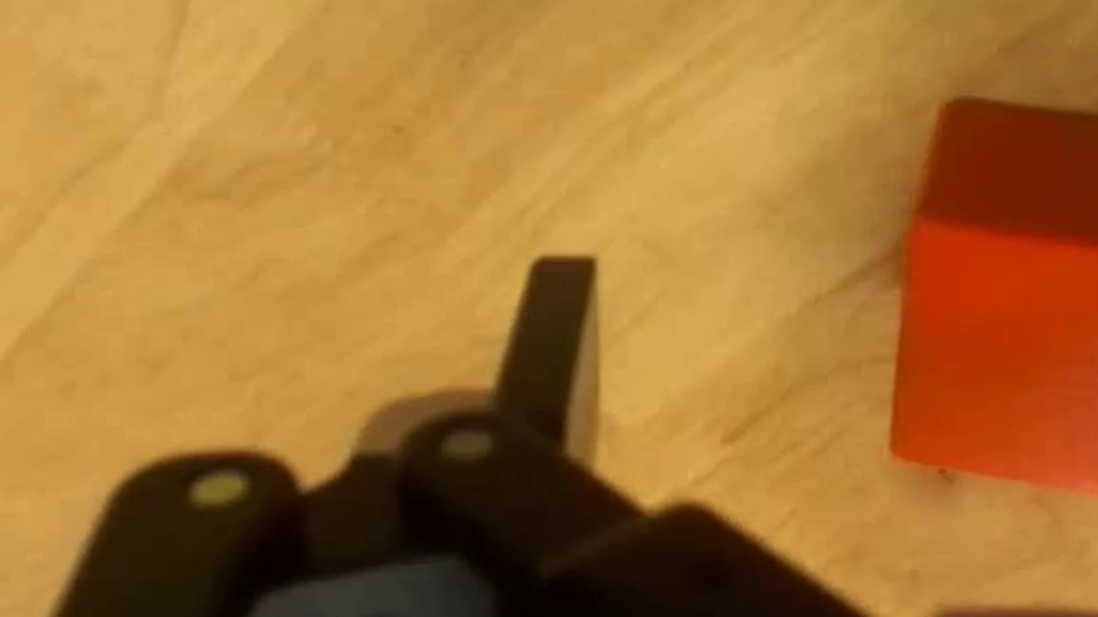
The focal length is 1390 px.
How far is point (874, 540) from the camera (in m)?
0.21
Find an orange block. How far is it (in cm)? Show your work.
Location: (1032, 357)
Opposite edges: (1010, 480), (1063, 110)
Size in pixels = √((1063 − 1010)² + (480 − 110)²) = 374 px
Physical size ≈ 4.4 cm
Depth = focal length × physical size / size in pixels = 1390 × 4.4 / 374 = 16.4 cm
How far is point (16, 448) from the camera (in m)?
0.25
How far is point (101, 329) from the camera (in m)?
0.23
